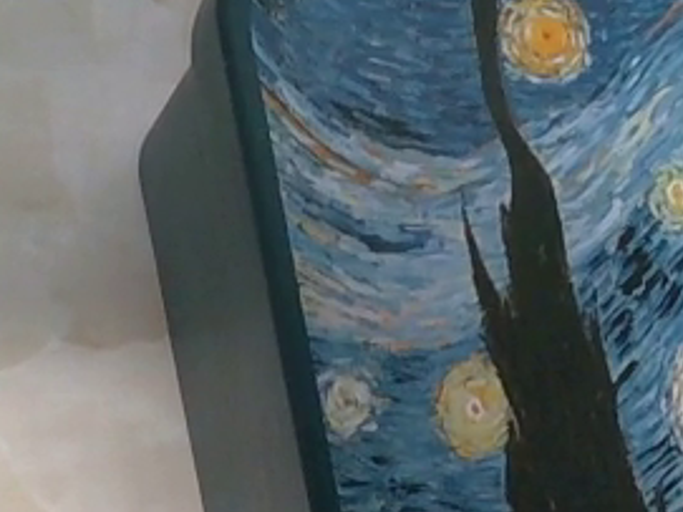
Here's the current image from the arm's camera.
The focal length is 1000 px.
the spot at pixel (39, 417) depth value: 16.9 cm.
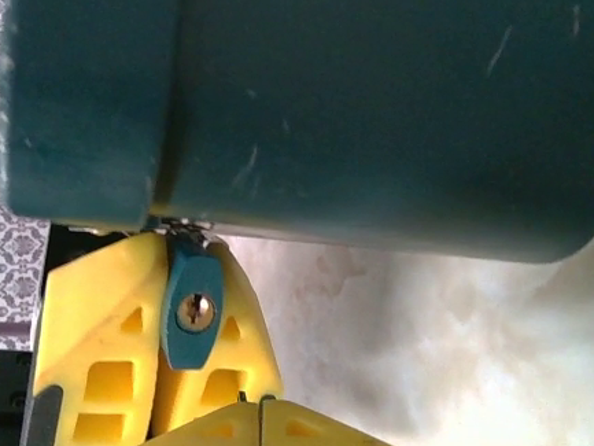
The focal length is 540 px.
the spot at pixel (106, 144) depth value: 6.5 cm.
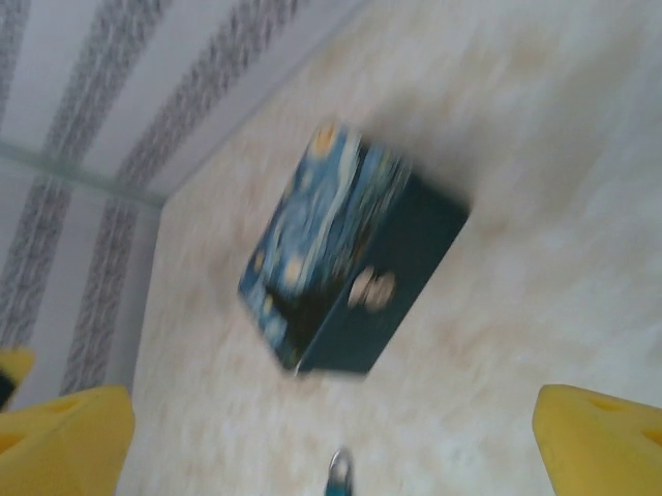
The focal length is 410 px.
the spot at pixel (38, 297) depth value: 74.3 cm.
